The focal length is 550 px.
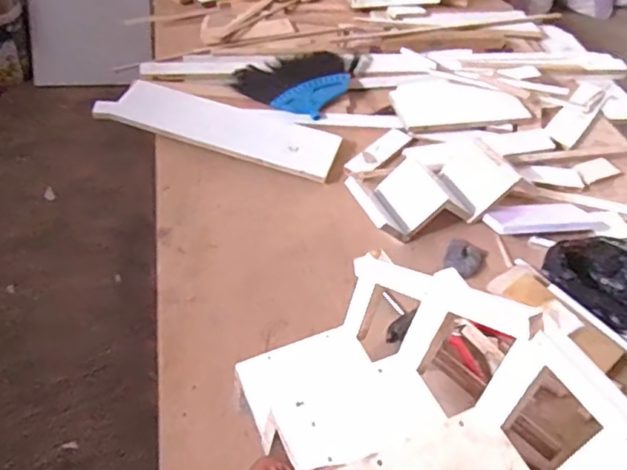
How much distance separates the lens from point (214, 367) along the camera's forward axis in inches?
35.62

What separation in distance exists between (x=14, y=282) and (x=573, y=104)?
5.530ft

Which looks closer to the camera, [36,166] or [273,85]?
[273,85]

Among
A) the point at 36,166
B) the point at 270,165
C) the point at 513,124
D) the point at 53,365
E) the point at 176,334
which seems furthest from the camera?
the point at 36,166

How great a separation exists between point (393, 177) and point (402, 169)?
0.024 meters

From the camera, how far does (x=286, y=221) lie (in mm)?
1128

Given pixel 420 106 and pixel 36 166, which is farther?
pixel 36 166

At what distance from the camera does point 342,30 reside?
5.149 feet

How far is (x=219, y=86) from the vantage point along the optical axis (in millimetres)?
1367

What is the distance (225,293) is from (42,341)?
0.893 meters

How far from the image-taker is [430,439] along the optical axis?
0.451 m

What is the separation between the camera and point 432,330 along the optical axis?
0.524m

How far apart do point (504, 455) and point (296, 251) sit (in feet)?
2.206

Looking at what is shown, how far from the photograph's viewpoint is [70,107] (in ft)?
6.814

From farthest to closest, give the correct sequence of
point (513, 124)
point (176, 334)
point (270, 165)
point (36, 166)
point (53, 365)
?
point (36, 166) → point (53, 365) → point (513, 124) → point (270, 165) → point (176, 334)

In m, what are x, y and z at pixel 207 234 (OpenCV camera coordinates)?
(-0.208, -0.001, 1.068)

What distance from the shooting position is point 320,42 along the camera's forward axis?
1.509 m

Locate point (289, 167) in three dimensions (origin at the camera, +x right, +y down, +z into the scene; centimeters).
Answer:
(-5.5, -14.7, 120.3)

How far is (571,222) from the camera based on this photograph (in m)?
1.158

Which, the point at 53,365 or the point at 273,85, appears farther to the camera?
the point at 53,365

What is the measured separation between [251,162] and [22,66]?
155.1cm

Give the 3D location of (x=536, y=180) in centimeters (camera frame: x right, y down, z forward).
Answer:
(49.9, -12.4, 129.1)

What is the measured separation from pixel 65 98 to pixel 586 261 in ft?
6.184
